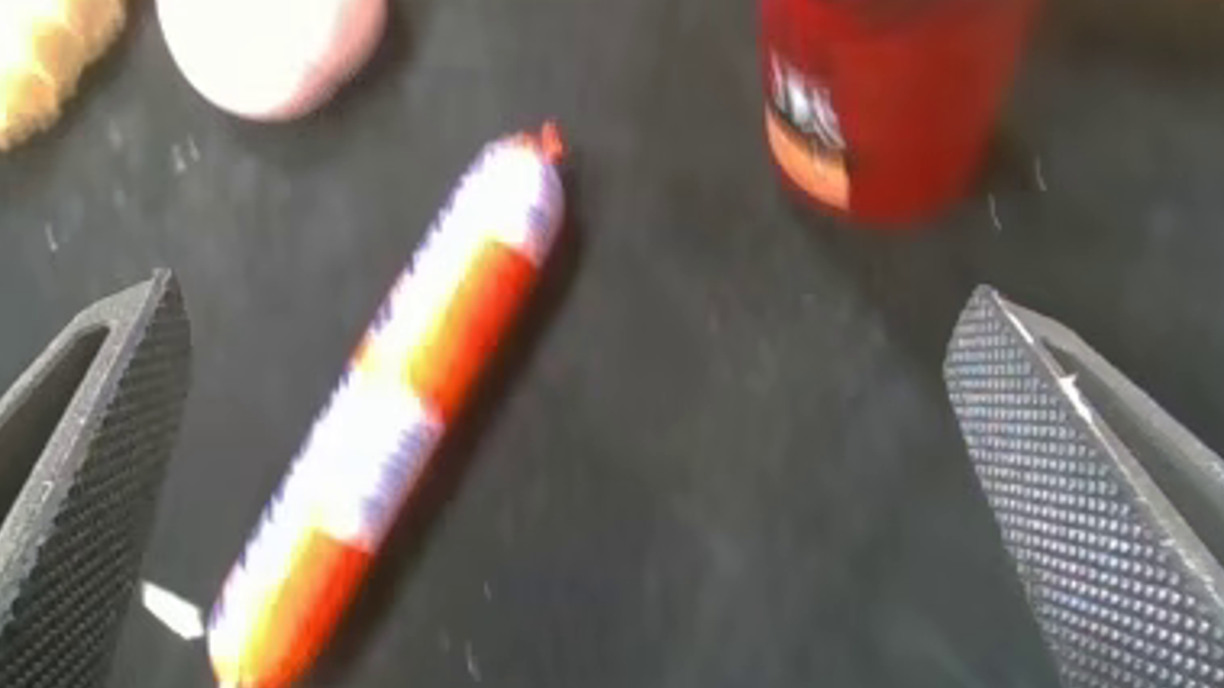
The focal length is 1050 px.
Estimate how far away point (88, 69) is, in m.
0.37
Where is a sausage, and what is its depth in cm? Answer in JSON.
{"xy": [385, 424], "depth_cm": 28.0}
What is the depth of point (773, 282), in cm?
28.1
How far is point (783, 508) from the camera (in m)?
0.27
